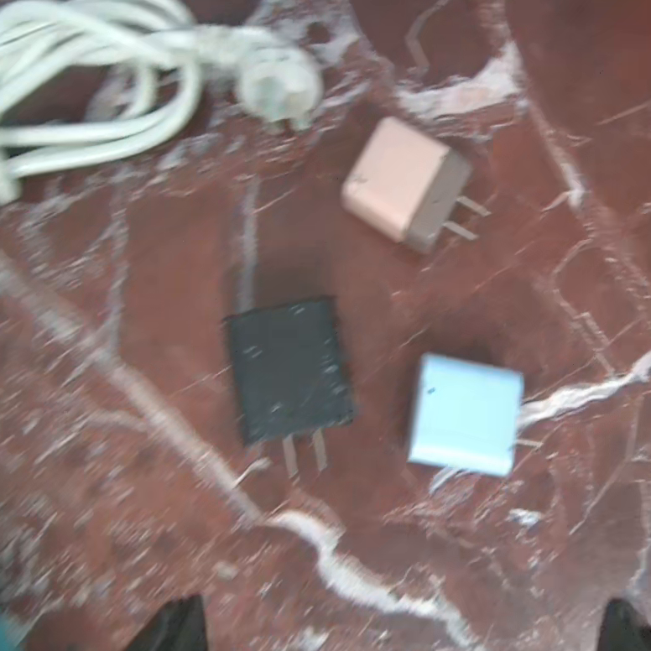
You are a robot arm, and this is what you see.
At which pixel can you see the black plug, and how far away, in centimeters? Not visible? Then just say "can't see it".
(290, 382), 23 centimeters

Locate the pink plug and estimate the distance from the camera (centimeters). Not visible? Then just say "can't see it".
(403, 185), 25 centimeters

